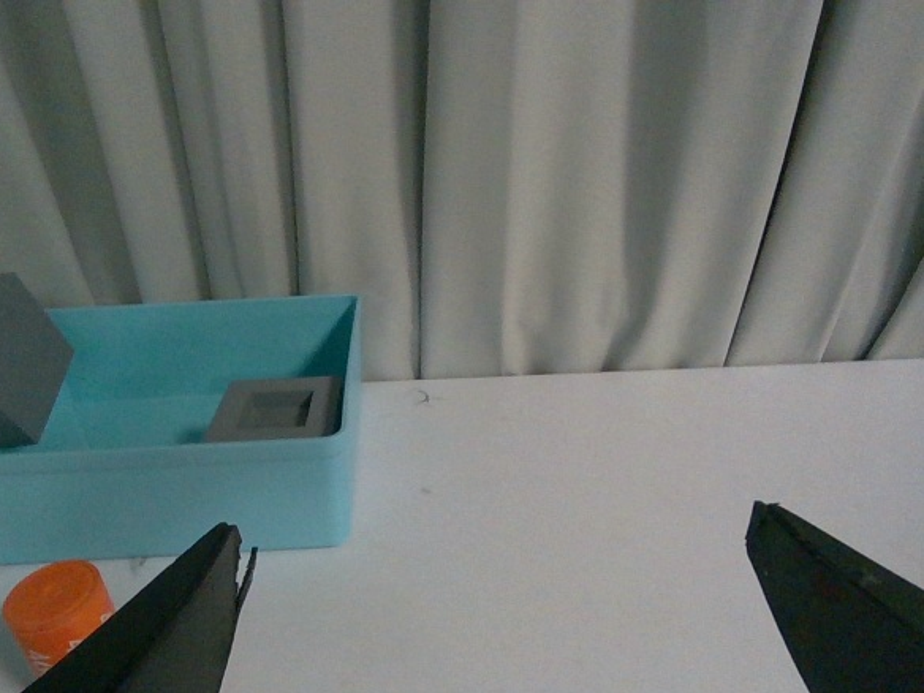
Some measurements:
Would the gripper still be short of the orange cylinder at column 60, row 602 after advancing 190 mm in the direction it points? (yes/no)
No
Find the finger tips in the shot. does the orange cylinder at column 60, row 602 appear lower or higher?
In the shot, the orange cylinder at column 60, row 602 appears lower than the finger tips.
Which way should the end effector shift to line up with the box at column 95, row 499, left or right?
It's left for the box at column 95, row 499.
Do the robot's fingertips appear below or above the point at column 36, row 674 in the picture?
In the picture, the robot's fingertips are above the point at column 36, row 674.
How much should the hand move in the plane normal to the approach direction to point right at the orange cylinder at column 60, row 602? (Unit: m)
It's 0.189 m left and 0.183 m down in the gripper's frame.
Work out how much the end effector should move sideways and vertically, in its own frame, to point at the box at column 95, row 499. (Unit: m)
To center the box at column 95, row 499 on the tool axis, the gripper moves 0.221 m left and 0.200 m down.
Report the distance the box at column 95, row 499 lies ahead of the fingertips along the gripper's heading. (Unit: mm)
243 mm along the approach axis.
